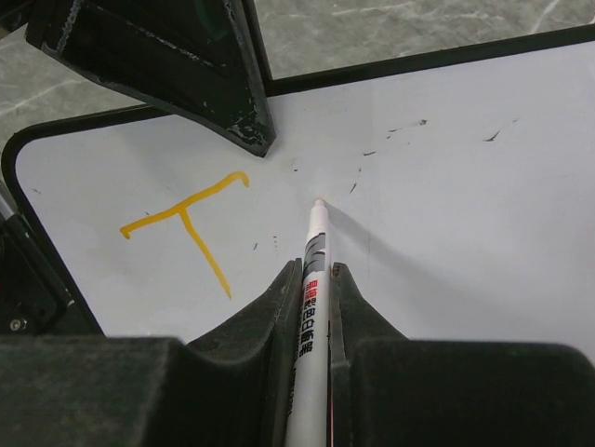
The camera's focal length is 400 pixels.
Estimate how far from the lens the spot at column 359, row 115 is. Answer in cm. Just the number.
17.2
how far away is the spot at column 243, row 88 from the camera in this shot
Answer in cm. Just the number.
15.3
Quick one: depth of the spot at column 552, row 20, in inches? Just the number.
14.3
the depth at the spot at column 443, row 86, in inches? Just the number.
6.4
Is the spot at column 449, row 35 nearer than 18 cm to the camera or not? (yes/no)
no
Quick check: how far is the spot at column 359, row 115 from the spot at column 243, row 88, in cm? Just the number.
5.0
